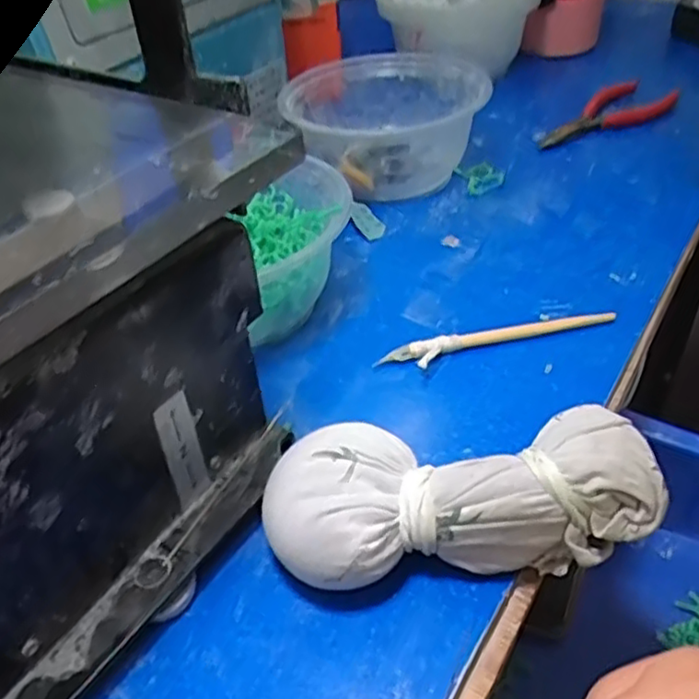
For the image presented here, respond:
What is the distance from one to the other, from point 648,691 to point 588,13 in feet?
1.88

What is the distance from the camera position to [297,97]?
466 millimetres

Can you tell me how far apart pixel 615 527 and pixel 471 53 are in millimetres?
481

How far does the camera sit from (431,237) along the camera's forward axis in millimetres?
420

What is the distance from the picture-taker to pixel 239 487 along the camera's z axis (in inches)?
10.46

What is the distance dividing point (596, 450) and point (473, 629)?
0.07 metres

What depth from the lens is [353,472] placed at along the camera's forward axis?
239mm

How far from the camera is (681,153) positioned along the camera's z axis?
465mm

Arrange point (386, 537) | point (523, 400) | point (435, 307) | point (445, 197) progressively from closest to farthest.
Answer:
point (386, 537) → point (523, 400) → point (435, 307) → point (445, 197)

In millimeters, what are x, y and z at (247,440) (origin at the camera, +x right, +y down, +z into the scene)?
(-41, 37, 280)

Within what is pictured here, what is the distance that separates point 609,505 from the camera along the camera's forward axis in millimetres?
232

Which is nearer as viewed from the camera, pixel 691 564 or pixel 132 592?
pixel 132 592

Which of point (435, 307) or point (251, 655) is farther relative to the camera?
point (435, 307)

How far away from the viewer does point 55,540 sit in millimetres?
208

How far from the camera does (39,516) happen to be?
0.653 feet

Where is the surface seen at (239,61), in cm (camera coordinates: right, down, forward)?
(-6.8, -17.8, 42.8)

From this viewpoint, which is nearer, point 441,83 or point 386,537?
point 386,537

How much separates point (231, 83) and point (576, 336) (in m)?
0.21

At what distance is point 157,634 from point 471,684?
4.22 inches

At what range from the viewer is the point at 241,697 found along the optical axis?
221mm

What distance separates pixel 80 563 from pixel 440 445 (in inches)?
5.81

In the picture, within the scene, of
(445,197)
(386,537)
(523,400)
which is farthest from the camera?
(445,197)

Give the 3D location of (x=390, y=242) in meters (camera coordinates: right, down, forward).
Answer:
(0.025, -0.065, 0.419)
